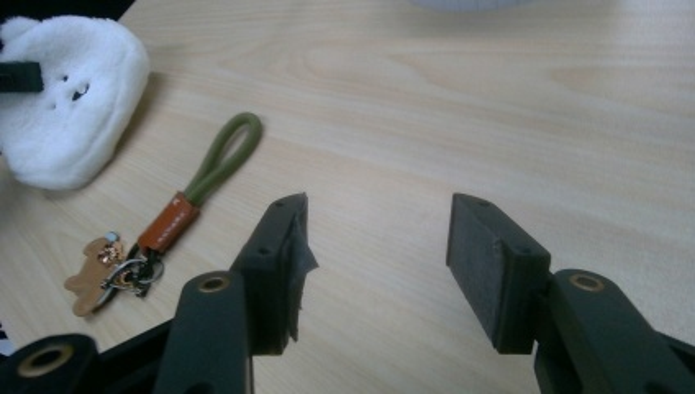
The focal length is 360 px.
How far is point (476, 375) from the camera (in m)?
0.12
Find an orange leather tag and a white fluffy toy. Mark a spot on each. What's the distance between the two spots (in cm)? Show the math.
Orange leather tag: pixel (177, 217), depth ≈ 20.4 cm
White fluffy toy: pixel (64, 123), depth ≈ 28.6 cm
Gap across the image ≈ 14.9 cm
Depth gap = 28.6 − 20.4 = 8.2 cm
Distance = √(gap across the image² + depth gap²) = √(14.9² + 8.2²) = 17.0 cm
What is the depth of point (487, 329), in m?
0.08
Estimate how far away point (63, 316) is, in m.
0.22
